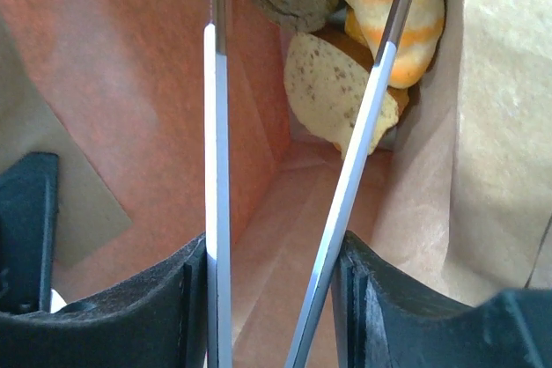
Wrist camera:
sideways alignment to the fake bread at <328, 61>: right: 32 millimeters
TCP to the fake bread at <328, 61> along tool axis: 147 millimeters
